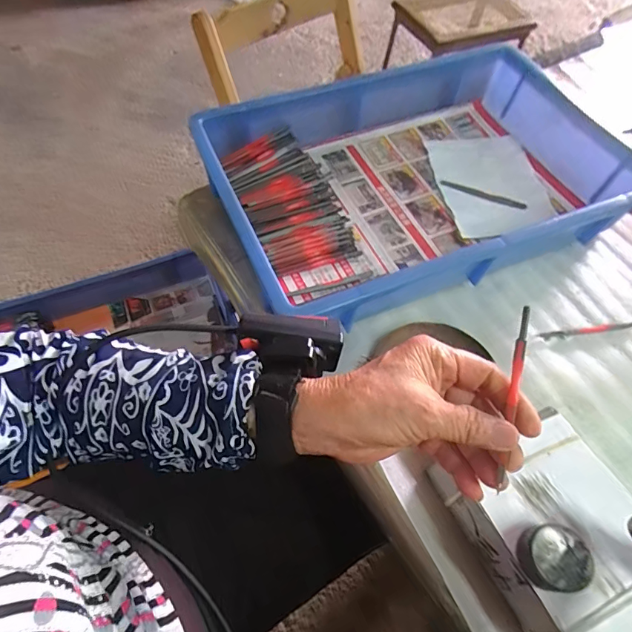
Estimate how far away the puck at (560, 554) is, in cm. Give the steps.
Endpoints: (516, 558), (593, 558)
Actual span ≈ 4.9 cm
Apparent span = 593 − 516 = 77 px
Focal length ≈ 430 px
Distance from the camera = focal length × actual span / apparent span = 430 × 4.9 / 77 = 27.4 cm
